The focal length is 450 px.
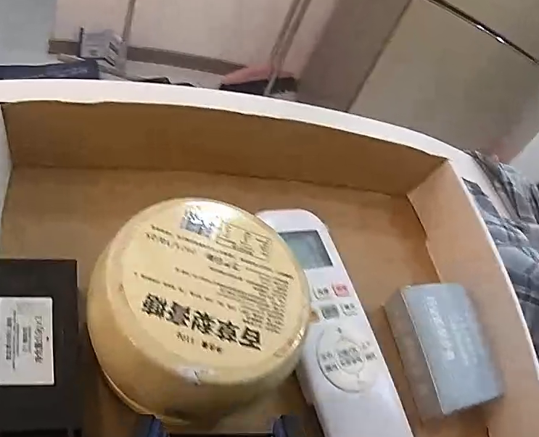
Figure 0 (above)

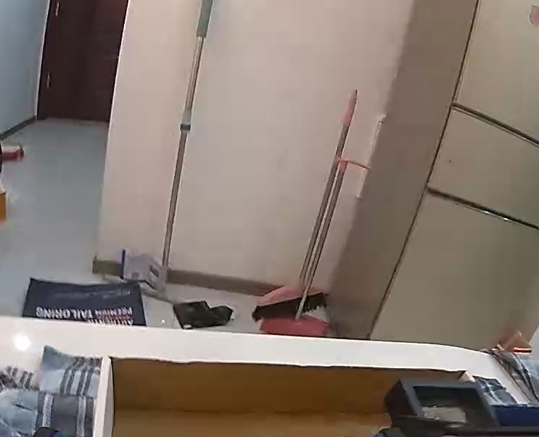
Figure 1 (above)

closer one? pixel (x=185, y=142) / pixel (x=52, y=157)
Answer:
Pixel (x=185, y=142), by the look of it.
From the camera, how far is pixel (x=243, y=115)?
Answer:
Depth: 1500 mm.
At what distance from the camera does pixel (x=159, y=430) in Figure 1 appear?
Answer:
Close to 212 mm.
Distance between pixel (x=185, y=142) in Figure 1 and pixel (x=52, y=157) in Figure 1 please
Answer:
About 1830 mm apart.
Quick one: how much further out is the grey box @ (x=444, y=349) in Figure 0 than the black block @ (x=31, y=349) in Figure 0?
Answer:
Depth difference is 66 mm.
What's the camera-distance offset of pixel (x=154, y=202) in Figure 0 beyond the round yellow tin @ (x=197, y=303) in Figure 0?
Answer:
Something like 72 mm.
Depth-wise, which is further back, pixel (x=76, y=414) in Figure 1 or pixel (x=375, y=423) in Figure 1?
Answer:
Pixel (x=375, y=423) in Figure 1 lies farther out.
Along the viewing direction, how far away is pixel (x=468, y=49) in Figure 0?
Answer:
It's roughly 1106 mm from the lens.
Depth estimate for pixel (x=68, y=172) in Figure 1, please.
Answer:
2616 mm.
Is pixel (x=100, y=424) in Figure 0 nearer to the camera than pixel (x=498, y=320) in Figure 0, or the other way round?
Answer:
Going with pixel (x=100, y=424) in Figure 0.
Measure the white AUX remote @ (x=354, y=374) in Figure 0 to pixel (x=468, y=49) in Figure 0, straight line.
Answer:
About 1210 mm, straight-line.
